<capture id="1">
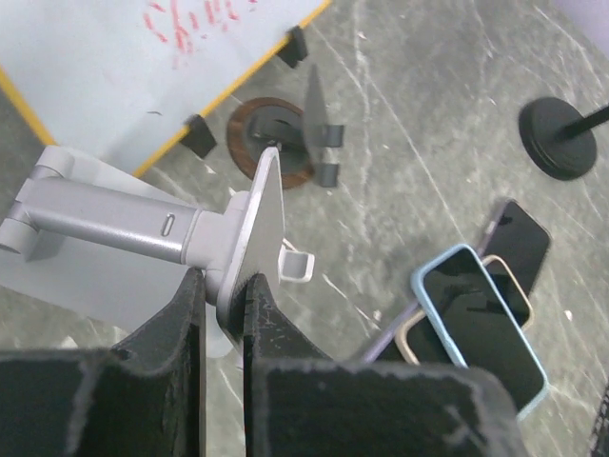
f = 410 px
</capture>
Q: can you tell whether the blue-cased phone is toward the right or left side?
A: right
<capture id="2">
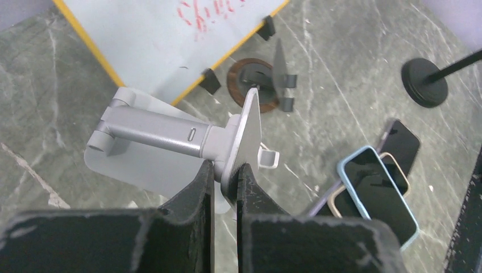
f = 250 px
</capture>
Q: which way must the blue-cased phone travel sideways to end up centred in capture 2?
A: left
